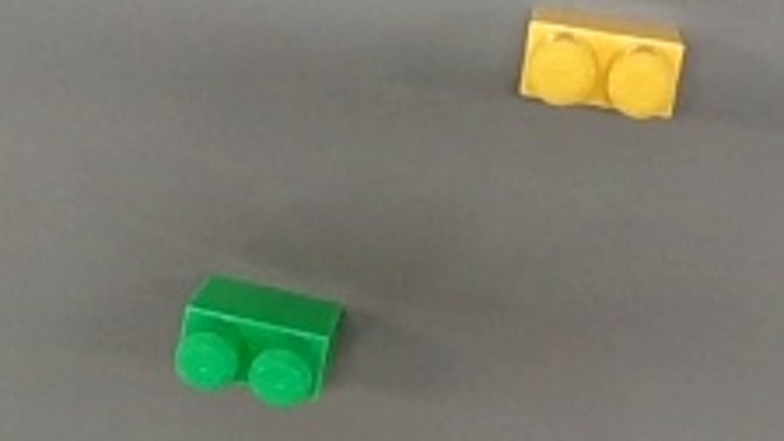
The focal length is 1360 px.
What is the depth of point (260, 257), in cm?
61.7
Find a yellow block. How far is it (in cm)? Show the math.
Pixel: (600, 68)
Opposite edges: (527, 52), (676, 75)
Span in pixels = √((676 − 527)² + (75 − 52)²) = 151 px
Actual span ≈ 6.0 cm
Depth = focal length × actual span ÷ span in pixels = 1360 × 6.0 ÷ 151 = 54.0 cm
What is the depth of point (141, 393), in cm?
63.8
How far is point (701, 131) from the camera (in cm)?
59.3
